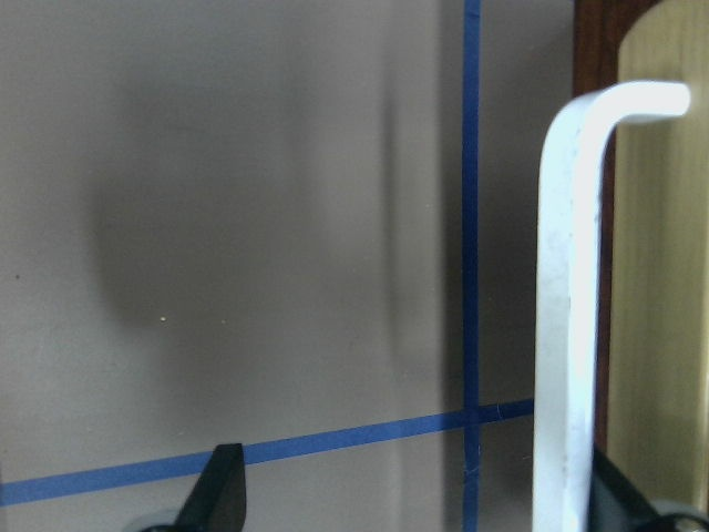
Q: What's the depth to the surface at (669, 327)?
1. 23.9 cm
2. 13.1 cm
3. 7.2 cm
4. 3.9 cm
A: 2.
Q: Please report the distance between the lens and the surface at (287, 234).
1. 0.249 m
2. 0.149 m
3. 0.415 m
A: 1.
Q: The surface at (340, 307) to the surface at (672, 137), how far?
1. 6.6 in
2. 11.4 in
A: 1.
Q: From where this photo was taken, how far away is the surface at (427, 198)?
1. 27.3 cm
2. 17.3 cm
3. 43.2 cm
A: 1.
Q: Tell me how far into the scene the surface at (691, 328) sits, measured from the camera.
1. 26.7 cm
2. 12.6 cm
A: 2.
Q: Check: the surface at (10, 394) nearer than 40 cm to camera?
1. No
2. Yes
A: 2.
